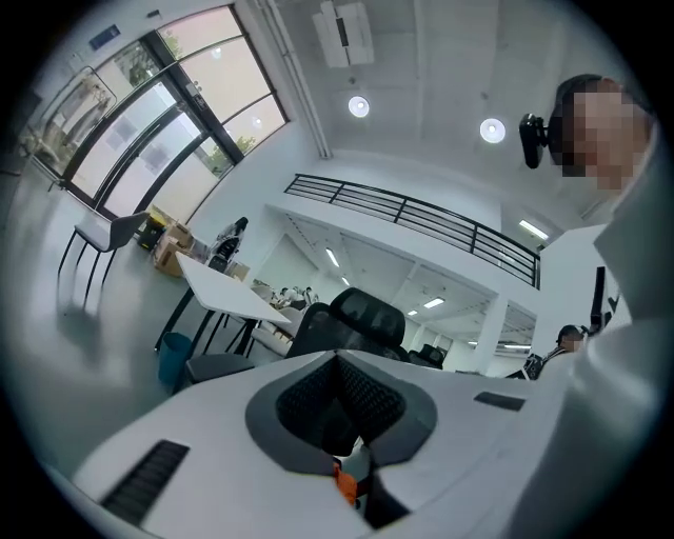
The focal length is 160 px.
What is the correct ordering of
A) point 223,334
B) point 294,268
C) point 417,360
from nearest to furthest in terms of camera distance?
point 417,360
point 223,334
point 294,268

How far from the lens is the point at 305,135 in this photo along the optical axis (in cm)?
372.6

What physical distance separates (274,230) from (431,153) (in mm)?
4661

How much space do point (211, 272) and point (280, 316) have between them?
616 millimetres

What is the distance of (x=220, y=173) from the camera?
2.699 m

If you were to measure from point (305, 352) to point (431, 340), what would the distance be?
268.25 inches

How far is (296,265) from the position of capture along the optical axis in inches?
232.07

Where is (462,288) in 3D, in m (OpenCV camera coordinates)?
(2.734, 0.446, 2.896)

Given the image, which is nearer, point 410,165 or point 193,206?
point 193,206

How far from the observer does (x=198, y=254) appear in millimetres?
2408

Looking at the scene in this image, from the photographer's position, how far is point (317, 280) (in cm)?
668.5

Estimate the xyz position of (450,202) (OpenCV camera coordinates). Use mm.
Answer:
(2429, -1407, 2829)

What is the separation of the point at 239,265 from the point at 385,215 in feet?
11.452

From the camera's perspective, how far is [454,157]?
9.317 feet

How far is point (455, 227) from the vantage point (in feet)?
8.431

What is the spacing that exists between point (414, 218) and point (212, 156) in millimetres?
4313

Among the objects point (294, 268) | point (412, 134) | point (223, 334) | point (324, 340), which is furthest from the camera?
point (294, 268)

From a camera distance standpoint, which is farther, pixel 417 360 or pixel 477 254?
pixel 477 254

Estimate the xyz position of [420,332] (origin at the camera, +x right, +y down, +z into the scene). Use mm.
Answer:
(3382, 2562, 5696)

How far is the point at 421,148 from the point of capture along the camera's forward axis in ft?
10.356

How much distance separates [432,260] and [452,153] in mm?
3016

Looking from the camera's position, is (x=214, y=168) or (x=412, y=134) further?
(x=412, y=134)

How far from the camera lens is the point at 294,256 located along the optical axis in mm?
5599
